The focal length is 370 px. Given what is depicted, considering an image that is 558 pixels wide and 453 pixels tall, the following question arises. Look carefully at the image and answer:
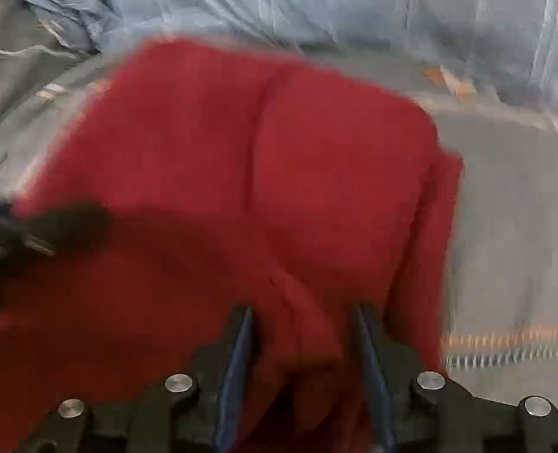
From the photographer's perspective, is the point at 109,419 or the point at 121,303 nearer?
the point at 109,419

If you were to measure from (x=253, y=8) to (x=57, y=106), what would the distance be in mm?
236

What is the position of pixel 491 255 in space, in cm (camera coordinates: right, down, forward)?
(10.8, 1.6, 16.5)

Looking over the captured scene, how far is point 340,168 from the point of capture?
0.416 ft

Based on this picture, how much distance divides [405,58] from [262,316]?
0.312 meters

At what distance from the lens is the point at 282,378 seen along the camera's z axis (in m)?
0.100

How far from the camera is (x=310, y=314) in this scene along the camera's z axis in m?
0.103

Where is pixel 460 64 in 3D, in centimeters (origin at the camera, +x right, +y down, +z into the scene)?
(18.3, -16.4, 31.5)

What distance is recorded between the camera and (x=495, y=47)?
293mm

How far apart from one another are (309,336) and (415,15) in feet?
1.136

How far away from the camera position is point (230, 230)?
0.399ft

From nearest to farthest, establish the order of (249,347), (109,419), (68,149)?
(109,419), (249,347), (68,149)

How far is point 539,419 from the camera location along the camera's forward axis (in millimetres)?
54

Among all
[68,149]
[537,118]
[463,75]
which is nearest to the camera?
[68,149]

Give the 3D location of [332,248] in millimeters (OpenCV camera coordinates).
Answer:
(17, 7, 116)

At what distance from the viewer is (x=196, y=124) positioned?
5.66 inches

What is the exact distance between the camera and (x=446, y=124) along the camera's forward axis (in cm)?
23.7

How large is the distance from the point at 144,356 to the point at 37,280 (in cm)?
5.0

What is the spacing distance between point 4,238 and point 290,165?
4.04 inches

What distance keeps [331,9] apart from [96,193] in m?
0.323

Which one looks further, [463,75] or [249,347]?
[463,75]

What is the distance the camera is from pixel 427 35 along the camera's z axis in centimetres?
32.0
